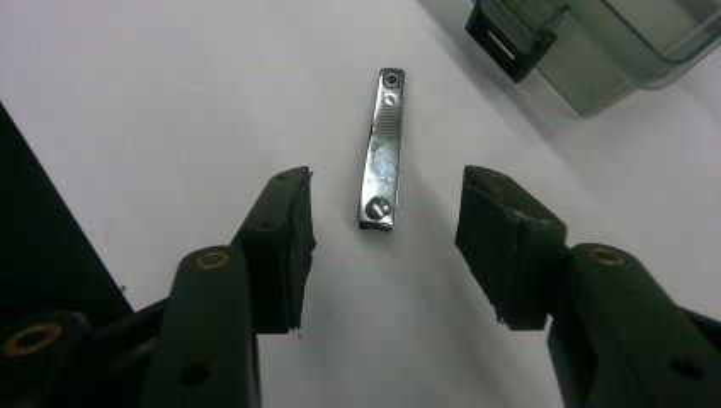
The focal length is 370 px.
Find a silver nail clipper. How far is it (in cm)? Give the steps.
Location: (380, 153)
Opposite edges: (367, 147), (398, 150)
Size in pixels = sqrt((398 - 367)**2 + (150 - 147)**2) = 31 px
Real size ~ 1.0 cm
Distance from the camera = focal length * real size / size in pixels = 370 * 1.0 / 31 = 11.9 cm
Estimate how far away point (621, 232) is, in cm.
12.1
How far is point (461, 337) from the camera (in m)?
0.121
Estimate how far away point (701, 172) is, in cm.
12.1
